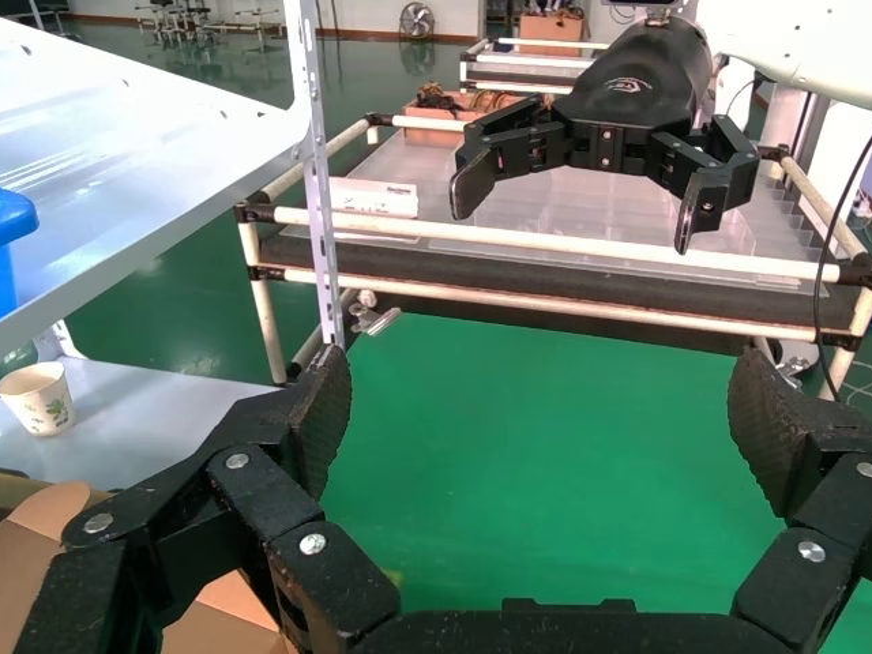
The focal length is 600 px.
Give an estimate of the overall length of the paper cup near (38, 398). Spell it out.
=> ninety-six millimetres
